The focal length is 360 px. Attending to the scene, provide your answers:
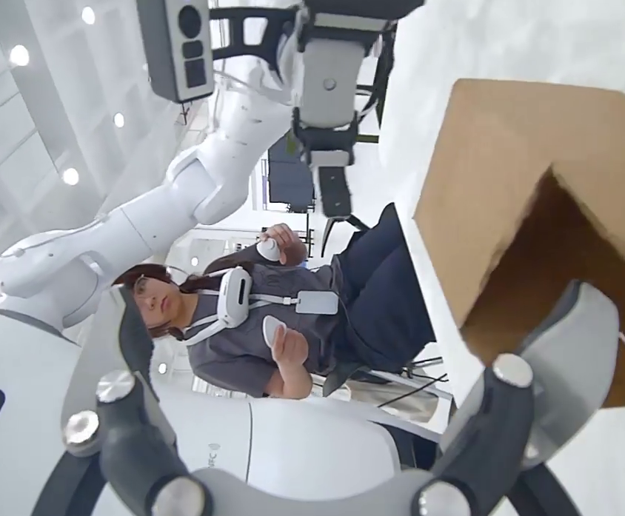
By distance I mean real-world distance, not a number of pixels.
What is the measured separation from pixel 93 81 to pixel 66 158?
127.3 cm

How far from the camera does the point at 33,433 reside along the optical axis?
13.02 inches

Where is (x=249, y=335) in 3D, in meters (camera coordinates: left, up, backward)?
(0.169, -0.197, -0.915)

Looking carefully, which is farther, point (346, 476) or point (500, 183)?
point (346, 476)

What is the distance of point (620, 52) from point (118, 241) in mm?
561

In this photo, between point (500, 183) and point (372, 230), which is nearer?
point (500, 183)

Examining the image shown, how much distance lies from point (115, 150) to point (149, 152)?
0.685 meters

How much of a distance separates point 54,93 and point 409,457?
20.064 feet

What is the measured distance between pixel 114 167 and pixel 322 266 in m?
6.038

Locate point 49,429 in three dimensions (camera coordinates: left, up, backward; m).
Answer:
(0.260, -0.168, -0.339)

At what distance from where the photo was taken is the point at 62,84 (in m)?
4.744

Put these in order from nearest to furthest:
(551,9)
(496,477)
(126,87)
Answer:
1. (496,477)
2. (551,9)
3. (126,87)

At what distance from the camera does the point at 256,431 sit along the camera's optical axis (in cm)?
41.5

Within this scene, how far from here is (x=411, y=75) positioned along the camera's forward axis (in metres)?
0.452

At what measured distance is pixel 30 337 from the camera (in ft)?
1.282

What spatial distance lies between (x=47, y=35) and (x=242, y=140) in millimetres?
5895

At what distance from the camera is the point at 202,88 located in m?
0.238

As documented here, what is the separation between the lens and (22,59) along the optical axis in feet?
13.659

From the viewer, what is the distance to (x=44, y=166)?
4.656 metres

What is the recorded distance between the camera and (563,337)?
0.250 ft

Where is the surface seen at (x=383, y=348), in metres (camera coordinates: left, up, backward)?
(-0.158, -0.203, -0.795)

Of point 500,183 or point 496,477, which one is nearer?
point 496,477

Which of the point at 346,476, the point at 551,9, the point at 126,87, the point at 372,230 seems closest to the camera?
the point at 551,9
